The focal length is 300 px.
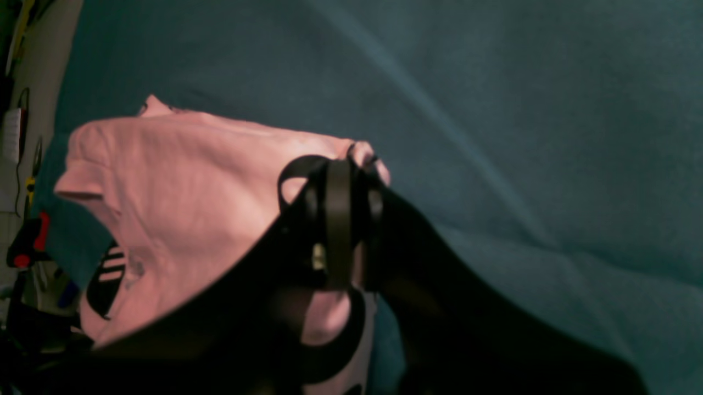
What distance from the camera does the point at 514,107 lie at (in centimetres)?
12.9

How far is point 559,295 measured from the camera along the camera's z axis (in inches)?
4.52

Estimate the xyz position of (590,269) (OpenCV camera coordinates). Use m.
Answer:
(0.088, 0.027, 0.111)

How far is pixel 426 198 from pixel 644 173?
79 millimetres

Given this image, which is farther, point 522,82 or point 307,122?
point 307,122

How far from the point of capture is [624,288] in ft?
0.345

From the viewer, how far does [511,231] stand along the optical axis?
125mm

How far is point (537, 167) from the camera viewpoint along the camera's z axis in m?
0.122

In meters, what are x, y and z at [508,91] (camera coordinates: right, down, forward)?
(0.068, -0.046, 0.130)

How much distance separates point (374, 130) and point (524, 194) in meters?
0.080

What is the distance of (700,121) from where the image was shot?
97 millimetres

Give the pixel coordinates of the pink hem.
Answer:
(180, 192)

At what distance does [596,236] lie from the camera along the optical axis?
111mm

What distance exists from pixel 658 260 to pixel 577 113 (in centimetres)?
5.9

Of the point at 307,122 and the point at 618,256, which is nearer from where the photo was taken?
the point at 618,256

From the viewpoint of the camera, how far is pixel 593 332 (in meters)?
0.110

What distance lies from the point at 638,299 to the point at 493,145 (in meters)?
0.075
